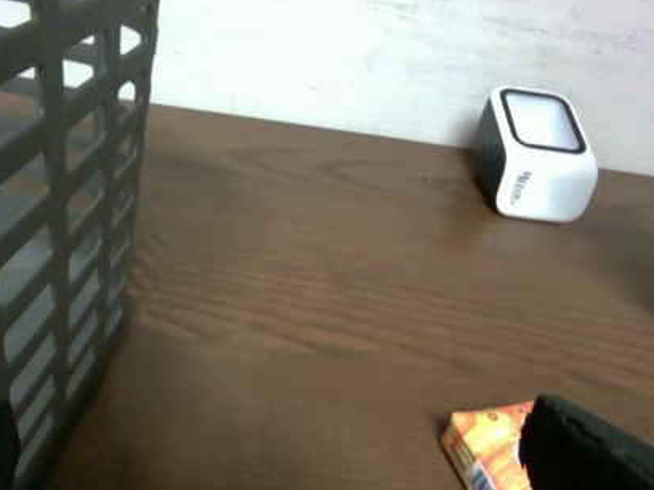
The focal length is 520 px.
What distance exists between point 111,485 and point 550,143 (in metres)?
0.46

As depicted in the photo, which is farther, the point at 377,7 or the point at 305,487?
the point at 377,7

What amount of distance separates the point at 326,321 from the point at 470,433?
0.385ft

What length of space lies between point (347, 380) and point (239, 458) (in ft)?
0.27

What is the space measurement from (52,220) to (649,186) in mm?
663

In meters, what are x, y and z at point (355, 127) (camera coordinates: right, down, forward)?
(0.031, -0.137, 0.613)

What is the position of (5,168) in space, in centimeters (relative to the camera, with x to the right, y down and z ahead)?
(-7.6, -1.8, 11.5)

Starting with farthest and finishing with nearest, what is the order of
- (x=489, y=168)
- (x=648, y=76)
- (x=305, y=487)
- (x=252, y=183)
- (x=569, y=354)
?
(x=648, y=76) > (x=489, y=168) > (x=252, y=183) > (x=569, y=354) > (x=305, y=487)

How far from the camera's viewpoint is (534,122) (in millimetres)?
519

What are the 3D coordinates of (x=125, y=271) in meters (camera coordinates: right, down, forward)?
(-0.106, 0.014, 0.264)

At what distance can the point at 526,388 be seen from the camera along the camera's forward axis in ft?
1.10

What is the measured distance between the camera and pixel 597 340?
389 millimetres

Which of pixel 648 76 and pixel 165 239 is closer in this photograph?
pixel 165 239

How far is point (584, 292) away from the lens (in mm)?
435

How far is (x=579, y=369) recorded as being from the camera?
0.36m

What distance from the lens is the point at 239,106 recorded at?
23.25 inches

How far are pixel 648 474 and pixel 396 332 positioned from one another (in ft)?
0.94

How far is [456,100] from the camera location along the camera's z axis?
601 mm

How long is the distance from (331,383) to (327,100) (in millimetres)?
375

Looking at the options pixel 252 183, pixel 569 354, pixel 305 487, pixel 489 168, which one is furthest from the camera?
pixel 489 168

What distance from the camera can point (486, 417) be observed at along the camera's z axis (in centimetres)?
27.6

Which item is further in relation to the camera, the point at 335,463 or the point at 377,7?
the point at 377,7

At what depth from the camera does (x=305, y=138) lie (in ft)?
1.89
